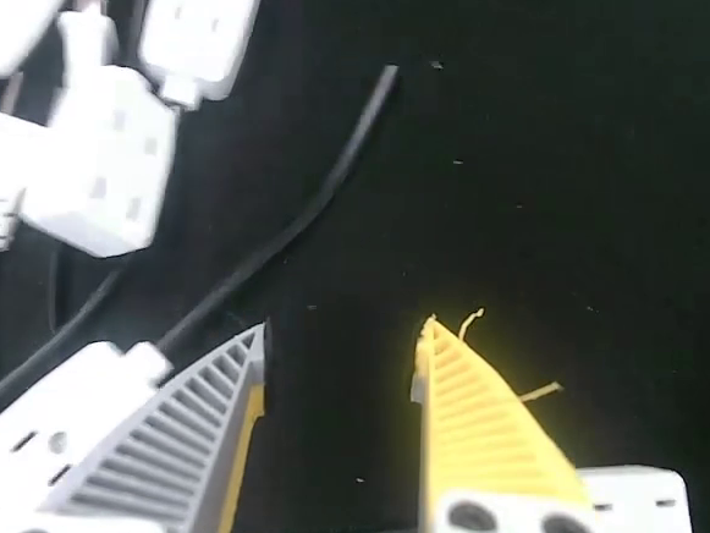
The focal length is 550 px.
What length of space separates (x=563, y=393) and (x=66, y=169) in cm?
17.5

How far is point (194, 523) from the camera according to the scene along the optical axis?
76 mm

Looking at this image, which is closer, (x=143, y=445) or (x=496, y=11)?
(x=143, y=445)

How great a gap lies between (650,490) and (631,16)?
201mm

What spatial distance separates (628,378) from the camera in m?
0.209

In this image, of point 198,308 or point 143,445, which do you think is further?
point 198,308

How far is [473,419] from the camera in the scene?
90 millimetres

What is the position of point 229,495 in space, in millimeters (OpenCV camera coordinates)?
(-21, 39, 94)

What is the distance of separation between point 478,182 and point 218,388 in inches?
5.61

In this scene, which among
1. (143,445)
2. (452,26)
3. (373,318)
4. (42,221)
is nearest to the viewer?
(143,445)

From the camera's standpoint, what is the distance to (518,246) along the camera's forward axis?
0.212 metres

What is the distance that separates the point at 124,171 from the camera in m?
0.155

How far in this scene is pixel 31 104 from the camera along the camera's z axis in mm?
172

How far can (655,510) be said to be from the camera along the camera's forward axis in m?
0.176

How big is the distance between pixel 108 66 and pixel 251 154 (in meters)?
0.053

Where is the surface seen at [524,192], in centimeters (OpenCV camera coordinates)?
(6.6, -2.9, 21.9)

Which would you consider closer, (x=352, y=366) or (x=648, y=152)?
(x=352, y=366)

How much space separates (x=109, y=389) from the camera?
14.5 cm

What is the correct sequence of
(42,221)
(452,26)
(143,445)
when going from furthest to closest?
(452,26) > (42,221) > (143,445)

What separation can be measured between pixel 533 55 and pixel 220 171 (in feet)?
0.464

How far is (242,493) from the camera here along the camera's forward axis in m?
0.167

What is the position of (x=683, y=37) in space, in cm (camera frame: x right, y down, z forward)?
(15.0, -10.5, 26.1)

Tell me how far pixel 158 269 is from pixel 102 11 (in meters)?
0.084
